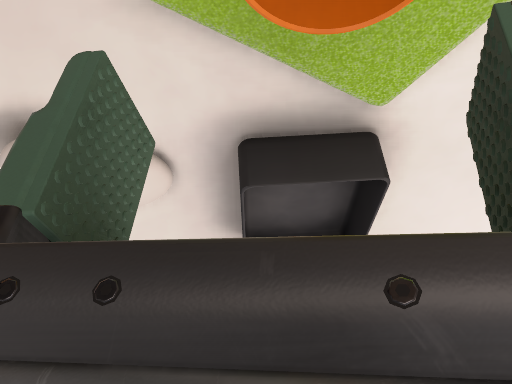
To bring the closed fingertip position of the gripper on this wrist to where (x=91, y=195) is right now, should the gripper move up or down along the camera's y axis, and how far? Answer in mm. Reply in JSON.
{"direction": "down", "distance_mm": 30}

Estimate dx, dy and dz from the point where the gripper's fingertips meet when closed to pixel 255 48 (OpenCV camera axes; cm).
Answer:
(-1.0, -5.8, 15.4)

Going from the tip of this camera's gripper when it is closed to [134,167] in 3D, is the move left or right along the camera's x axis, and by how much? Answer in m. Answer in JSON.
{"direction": "left", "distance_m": 0.046}

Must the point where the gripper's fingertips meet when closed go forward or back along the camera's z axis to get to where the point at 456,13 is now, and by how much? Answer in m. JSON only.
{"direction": "forward", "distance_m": 0.140}

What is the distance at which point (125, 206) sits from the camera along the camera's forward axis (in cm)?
13.0

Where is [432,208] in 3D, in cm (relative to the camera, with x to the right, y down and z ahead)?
(19.5, 1.8, 51.2)

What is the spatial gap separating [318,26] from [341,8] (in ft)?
0.040

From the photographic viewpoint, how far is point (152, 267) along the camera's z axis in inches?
2.81

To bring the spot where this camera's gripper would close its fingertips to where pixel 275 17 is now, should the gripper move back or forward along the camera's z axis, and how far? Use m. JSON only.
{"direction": "forward", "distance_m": 0.024}

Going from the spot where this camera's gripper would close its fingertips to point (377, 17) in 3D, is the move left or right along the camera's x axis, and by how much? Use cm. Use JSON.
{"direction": "right", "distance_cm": 3.1}

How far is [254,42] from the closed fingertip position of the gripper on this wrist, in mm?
159

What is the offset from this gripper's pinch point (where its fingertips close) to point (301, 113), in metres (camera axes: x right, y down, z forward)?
(0.026, -0.033, 0.239)

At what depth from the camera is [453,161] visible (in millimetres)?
438

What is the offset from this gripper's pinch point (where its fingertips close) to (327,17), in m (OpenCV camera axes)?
(0.015, -0.031, 0.032)

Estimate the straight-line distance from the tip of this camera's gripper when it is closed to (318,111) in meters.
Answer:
0.244

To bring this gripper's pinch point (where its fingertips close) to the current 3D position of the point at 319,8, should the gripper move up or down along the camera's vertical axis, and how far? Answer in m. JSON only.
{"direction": "up", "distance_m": 0.035}

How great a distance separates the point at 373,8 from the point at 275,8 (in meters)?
0.033

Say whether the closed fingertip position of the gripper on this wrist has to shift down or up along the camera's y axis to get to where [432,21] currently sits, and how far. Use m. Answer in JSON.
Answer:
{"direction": "up", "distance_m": 0.070}

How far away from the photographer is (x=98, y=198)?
0.116 m
